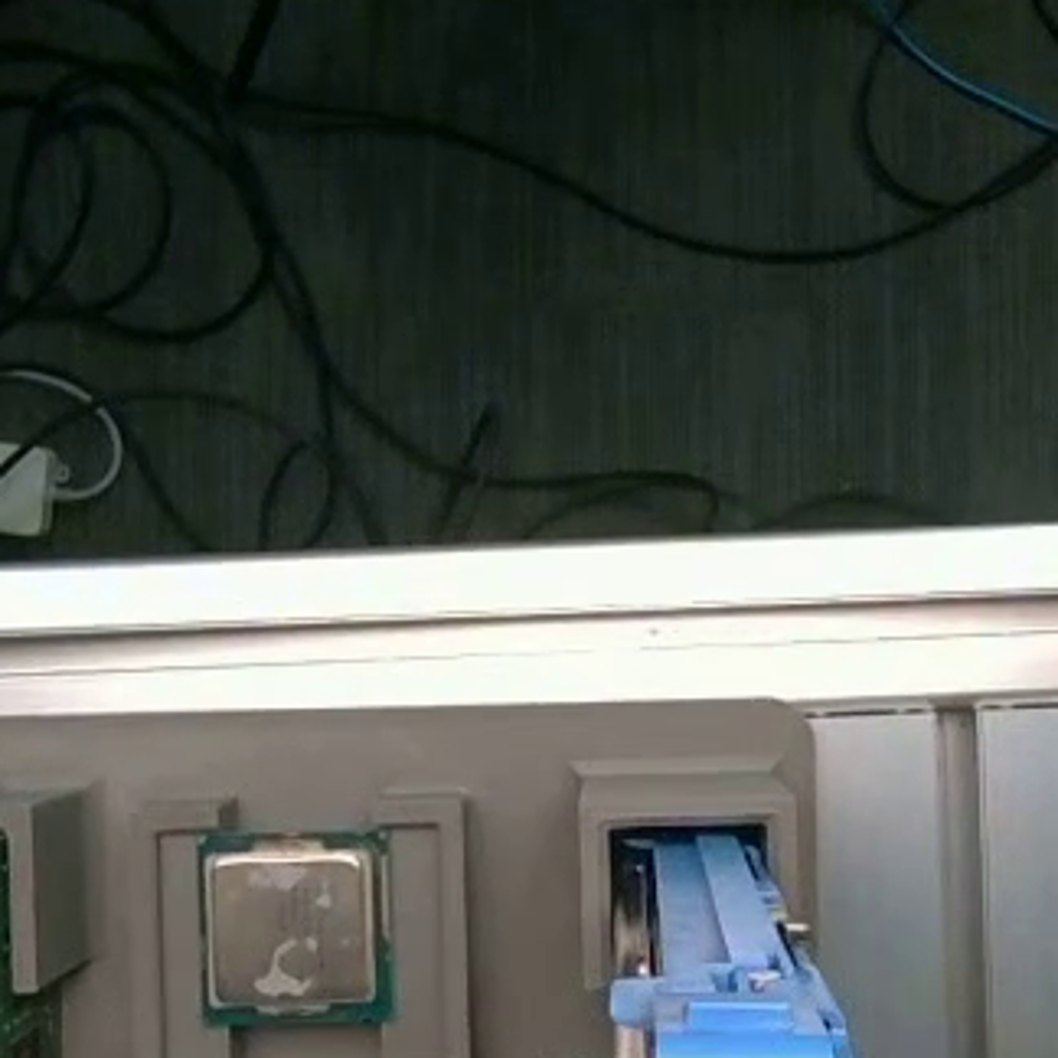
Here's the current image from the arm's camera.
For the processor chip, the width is 1.4 in.
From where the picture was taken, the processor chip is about 9.8 in away.
